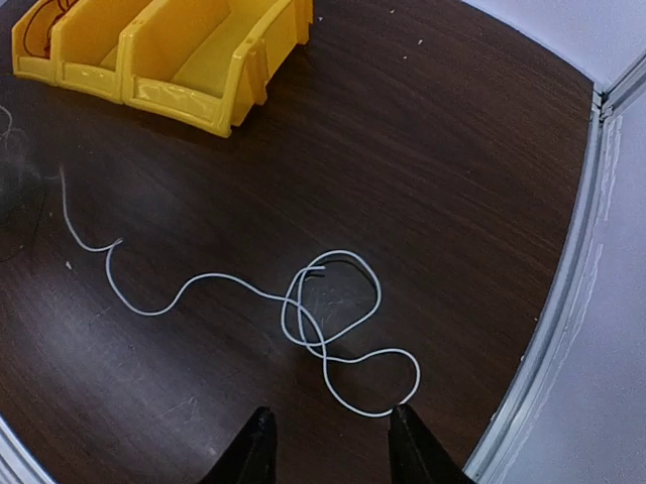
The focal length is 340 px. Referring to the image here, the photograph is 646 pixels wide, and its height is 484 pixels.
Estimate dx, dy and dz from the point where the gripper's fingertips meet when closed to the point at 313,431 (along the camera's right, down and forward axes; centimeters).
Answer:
(-1.2, 8.1, 12.5)

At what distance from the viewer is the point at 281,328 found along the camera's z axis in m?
0.237

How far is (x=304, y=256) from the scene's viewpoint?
25.2 centimetres

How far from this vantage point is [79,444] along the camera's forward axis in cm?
20.0

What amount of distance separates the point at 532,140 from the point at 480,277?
0.159 meters

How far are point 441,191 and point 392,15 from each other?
229 mm

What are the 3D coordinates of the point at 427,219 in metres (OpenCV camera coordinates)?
(0.079, -0.016, 0.264)

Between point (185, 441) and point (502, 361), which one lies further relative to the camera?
point (502, 361)

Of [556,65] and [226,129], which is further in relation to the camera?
[556,65]

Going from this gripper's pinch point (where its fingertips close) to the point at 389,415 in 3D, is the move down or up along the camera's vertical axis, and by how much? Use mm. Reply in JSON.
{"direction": "down", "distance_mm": 72}

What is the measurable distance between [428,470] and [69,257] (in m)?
0.315

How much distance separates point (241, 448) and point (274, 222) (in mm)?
202

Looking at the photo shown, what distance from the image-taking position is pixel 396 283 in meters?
0.249

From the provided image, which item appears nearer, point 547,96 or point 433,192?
point 433,192

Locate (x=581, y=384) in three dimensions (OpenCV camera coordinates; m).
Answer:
(0.191, 0.109, 0.193)

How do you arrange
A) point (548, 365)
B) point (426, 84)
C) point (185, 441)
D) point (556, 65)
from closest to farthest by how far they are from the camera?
1. point (185, 441)
2. point (548, 365)
3. point (426, 84)
4. point (556, 65)

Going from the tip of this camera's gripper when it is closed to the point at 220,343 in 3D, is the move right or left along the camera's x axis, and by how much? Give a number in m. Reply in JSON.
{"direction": "left", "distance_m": 0.079}

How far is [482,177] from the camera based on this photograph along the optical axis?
27.6cm

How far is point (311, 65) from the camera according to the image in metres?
0.306

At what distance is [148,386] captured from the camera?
0.721ft

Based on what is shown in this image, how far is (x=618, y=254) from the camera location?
22.7cm

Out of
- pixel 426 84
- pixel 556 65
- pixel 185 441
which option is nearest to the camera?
pixel 185 441

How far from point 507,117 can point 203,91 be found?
300 mm

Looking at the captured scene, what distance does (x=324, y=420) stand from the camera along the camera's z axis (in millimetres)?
219

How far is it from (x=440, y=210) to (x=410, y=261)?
5.1cm

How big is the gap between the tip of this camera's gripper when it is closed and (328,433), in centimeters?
15.0

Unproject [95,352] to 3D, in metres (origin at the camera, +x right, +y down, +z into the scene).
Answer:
(-0.189, 0.092, 0.224)
